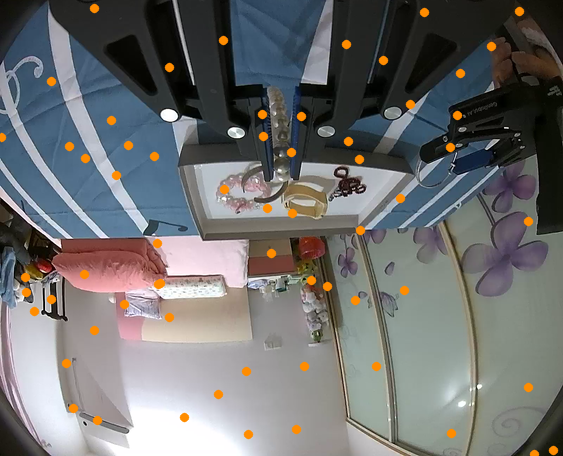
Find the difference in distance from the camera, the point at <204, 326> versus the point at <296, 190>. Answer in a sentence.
The depth of the point at <204, 326> exceeds that of the point at <296, 190> by 62.2 inches.
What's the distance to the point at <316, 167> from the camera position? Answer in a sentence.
The distance between the lens and the point at <316, 167> is 11.9 inches.
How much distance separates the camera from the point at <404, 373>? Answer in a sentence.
Measured from the camera, the point at <404, 373> is 42.7 inches away.
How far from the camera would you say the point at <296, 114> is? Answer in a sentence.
The estimated depth of the point at <296, 114> from the camera is 2.7 inches.
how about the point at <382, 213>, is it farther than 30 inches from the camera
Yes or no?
no
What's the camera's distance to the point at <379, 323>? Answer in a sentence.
The camera is separated from the point at <379, 323> by 55.1 inches.
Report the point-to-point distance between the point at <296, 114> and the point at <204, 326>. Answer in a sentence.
The segment joining the point at <296, 114> and the point at <204, 326> has a length of 87.9 inches.
